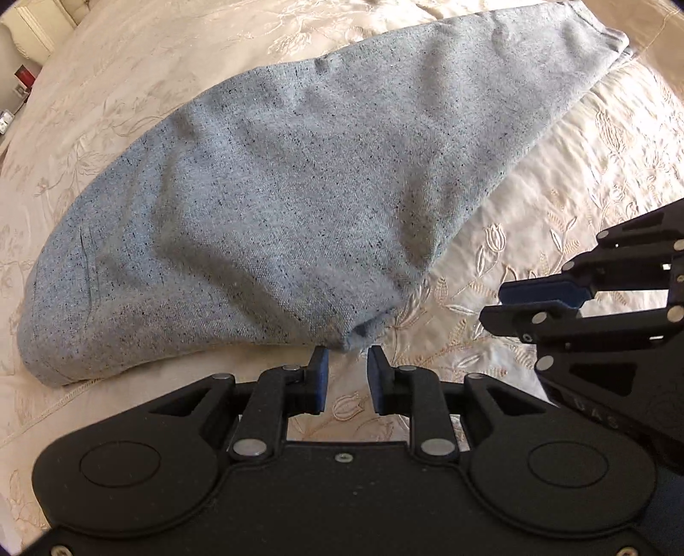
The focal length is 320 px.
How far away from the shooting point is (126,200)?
234 millimetres

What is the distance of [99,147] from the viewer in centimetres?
29.3

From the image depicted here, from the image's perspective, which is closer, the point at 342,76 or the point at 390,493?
the point at 390,493

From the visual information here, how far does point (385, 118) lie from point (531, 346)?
21.0 cm

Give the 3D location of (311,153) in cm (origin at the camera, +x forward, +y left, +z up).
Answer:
(23.7, 2.8, 10.0)

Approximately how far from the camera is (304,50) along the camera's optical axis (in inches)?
11.25

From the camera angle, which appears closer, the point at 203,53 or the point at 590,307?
the point at 590,307

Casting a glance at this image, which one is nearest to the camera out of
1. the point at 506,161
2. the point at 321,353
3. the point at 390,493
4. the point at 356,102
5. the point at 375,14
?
the point at 390,493

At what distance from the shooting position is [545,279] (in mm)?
146

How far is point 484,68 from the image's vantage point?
26.1 cm

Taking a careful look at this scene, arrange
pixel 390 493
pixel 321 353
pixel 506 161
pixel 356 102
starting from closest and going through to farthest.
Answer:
pixel 390 493
pixel 321 353
pixel 506 161
pixel 356 102

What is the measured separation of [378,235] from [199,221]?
138 millimetres

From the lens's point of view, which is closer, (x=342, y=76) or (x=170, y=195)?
(x=170, y=195)

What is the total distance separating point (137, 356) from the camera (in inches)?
7.52

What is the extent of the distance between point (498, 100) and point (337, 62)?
6.51 inches

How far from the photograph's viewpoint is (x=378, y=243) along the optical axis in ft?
0.651

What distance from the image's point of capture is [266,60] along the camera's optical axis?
11.36 inches

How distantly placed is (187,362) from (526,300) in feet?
0.726

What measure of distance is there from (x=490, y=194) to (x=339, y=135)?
0.128m

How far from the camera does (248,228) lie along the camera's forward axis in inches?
8.58

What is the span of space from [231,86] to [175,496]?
30.1cm

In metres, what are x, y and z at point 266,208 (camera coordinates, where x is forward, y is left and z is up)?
(0.225, 0.059, 0.052)

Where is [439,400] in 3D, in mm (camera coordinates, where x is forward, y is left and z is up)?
(81, -26, -34)
